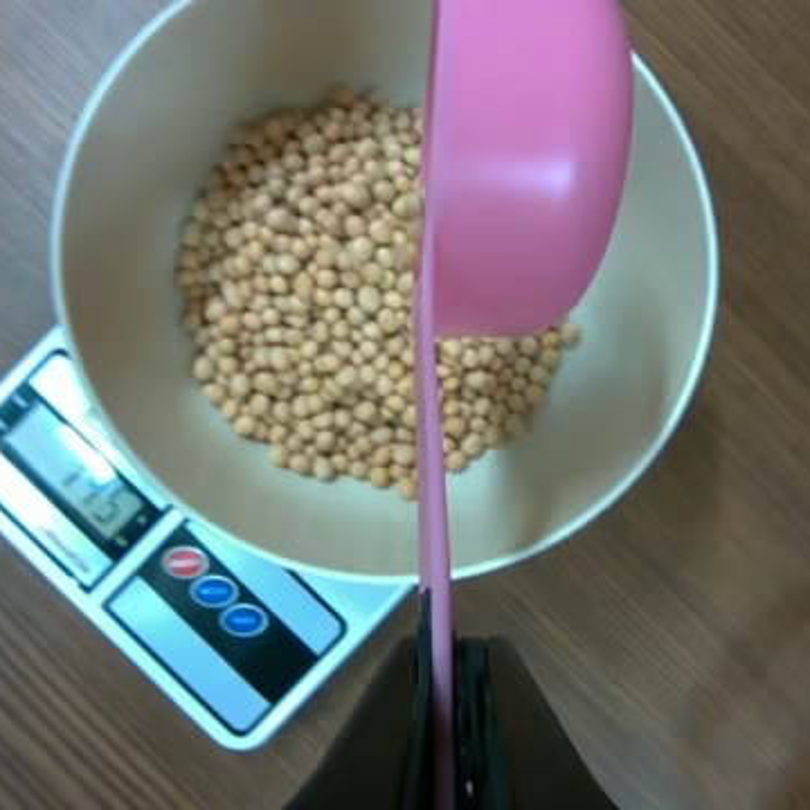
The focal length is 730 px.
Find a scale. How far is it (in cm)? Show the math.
Position in the image: (239, 631)
Endpoints: (7, 376), (327, 677)
Size in the image = sqrt((327 - 7)^2 + (677 - 376)^2) = 439 px
True size: about 15.2 cm
Depth = focal length * true size / size in the image = 730 * 15.2 / 439 = 25.3 cm
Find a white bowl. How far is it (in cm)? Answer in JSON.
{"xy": [228, 57], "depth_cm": 20.5}
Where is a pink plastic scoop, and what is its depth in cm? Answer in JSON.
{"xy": [529, 93], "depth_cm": 10.3}
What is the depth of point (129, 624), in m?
0.250
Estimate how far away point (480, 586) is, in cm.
27.8
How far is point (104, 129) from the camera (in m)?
0.184
